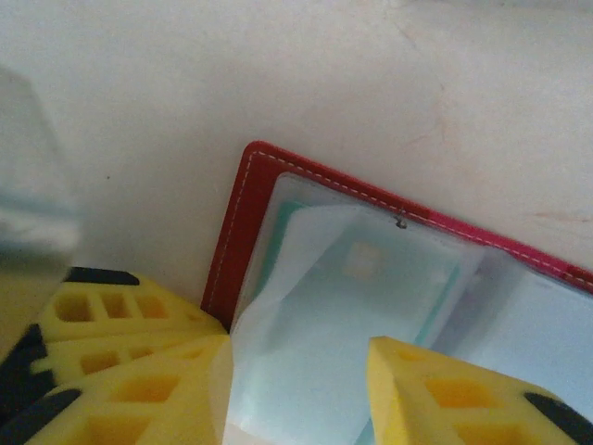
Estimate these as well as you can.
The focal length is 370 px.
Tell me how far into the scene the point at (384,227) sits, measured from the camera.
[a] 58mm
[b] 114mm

b

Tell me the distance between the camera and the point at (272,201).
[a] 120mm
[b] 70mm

a

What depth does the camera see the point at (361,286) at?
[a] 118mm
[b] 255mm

a

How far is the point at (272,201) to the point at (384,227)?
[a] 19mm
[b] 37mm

b

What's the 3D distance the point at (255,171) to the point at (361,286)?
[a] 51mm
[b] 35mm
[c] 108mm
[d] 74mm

a

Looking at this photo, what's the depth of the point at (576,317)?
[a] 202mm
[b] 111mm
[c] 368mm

b

